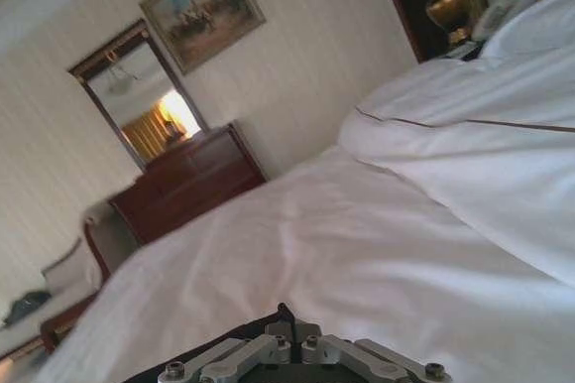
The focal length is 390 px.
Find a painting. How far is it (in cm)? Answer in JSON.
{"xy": [195, 29], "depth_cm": 312.7}
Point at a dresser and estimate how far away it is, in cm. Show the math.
Pixel: (202, 173)
Edges: (121, 215), (247, 149)
Size in pixels = √((247 - 121)² + (215 - 149)²) = 142 px
True size ≈ 115.5 cm
Distance from the camera = focal length × true size / size in pixels = 390 × 115.5 / 142 = 317.2 cm
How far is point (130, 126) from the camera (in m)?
3.332
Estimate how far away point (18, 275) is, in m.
3.776
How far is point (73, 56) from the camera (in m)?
3.170
